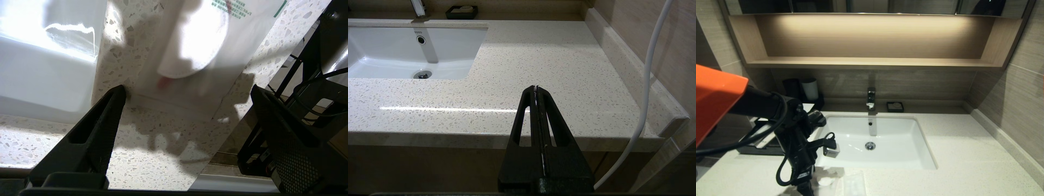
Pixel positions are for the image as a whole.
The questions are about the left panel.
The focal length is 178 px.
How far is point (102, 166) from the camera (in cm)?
9.3
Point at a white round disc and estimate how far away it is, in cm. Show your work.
Pixel: (195, 41)
Edge pixels: (173, 30), (219, 49)
Span in the image = sqrt((219 - 173)^2 + (49 - 30)^2) = 50 px
Actual span ≈ 3.3 cm
Distance = focal length * actual span / span in the image = 178 * 3.3 / 50 = 11.7 cm
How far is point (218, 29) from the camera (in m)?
0.110
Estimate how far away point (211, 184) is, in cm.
70.0
